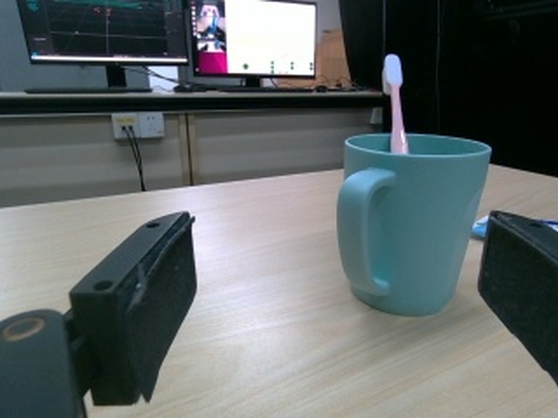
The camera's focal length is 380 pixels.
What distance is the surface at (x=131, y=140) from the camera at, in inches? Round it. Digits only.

53

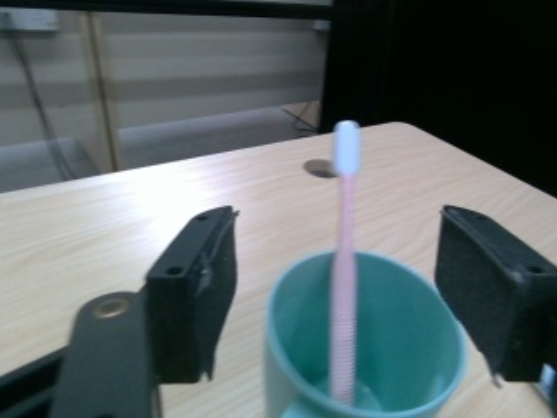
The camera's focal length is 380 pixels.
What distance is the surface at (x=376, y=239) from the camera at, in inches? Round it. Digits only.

15

